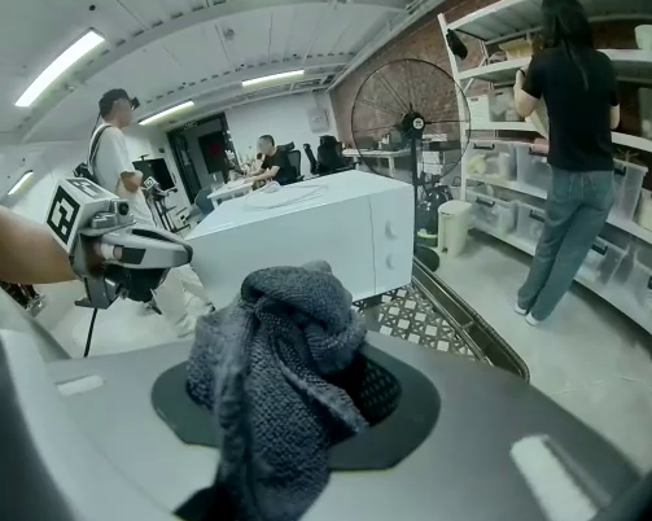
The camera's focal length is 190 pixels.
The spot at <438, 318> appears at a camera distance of 39.7 cm.
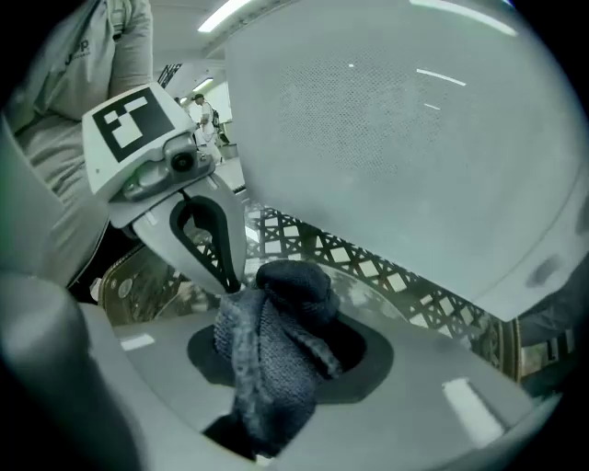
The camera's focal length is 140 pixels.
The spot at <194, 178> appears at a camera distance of 10.9 cm.
